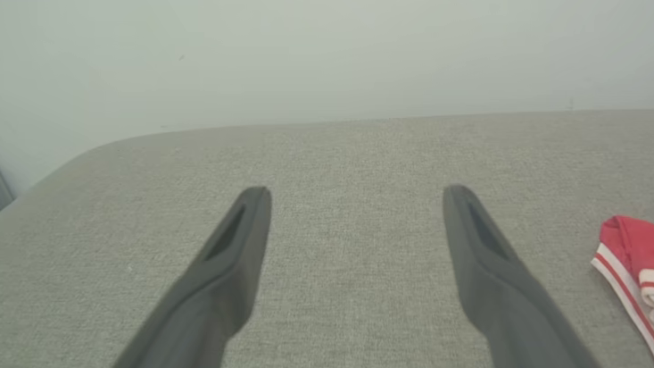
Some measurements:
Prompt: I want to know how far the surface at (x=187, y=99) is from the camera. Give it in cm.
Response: 71.9 centimetres, roughly.

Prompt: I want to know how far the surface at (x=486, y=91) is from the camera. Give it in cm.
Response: 63.1 centimetres, roughly.

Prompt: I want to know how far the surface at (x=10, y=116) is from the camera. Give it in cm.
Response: 79.3 centimetres, roughly.

